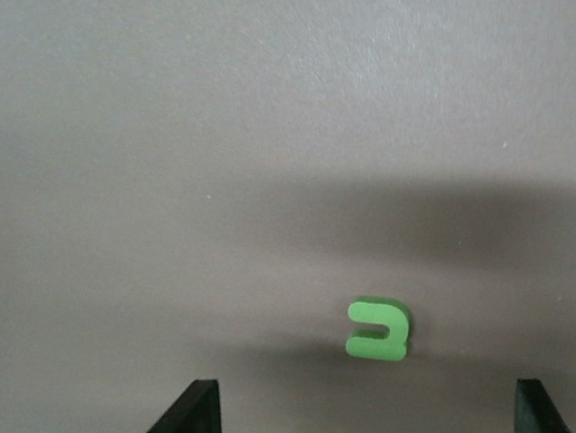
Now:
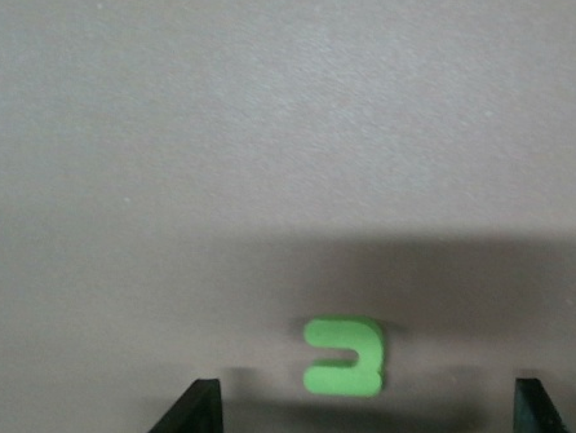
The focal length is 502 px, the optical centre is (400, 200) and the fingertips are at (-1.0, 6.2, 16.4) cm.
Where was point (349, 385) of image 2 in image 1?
[380, 352]
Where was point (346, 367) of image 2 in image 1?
[378, 338]
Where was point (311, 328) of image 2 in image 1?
[353, 308]
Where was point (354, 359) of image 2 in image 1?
[385, 333]
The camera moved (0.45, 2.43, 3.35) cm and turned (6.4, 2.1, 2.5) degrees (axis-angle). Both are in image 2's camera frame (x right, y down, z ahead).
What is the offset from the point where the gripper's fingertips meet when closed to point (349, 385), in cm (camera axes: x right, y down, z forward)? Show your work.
Same point in image 1: (380, 352)
Lens distortion: small
Without the rotation = (380, 352) rotated by (-6.4, -2.1, -2.5) degrees = (369, 417)
Parallax in y = 417 - 385 = 32 px
Pixels from centre = 417 - 200 = 217 px
Depth = (focal length * move down - pixels from centre * move ahead) / parallax = (502 * 2.43 - 217 * 3.35) / 32 = (1219.86 - 726.95) / 32 = 492.91 / 32 = 15.4 cm
Right of the camera = (x - centre x) * depth / focal length = (349 - 400) * 15.4 / 502 = -1.6 cm
Down from the camera = (y - centre y) * depth / focal length = (385 - 200) * 15.4 / 502 = 5.7 cm
Offset = (right, down, depth) - fingertips = (-1.6, 5.7, 15.4) - (-1.0, 6.2, 16.4) = (-0.6, -0.5, -1.0) cm
Would the fingertips close on that exact spot? yes
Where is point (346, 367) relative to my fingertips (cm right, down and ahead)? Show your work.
Same point in image 1: (378, 338)
Lens distortion: small
Without the rotation = (378, 338) rotated by (-6.4, -2.1, -2.5) degrees = (366, 402)
Parallax in y = 402 - 367 = 35 px
Pixels from centre = 402 - 200 = 202 px
Depth = (focal length * move down - pixels from centre * move ahead) / parallax = (502 * 2.43 - 202 * 3.35) / 35 = (1219.86 - 676.7) / 35 = 543.16 / 35 = 15.5 cm
Right of the camera = (x - centre x) * depth / focal length = (346 - 400) * 15.5 / 502 = -1.7 cm
Down from the camera = (y - centre y) * depth / focal length = (367 - 200) * 15.5 / 502 = 5.2 cm
Offset = (right, down, depth) - fingertips = (-1.7, 5.2, 15.5) - (-1.0, 6.2, 16.4) = (-0.7, -1.0, -0.9) cm
Would the fingertips close on that exact spot? maybe
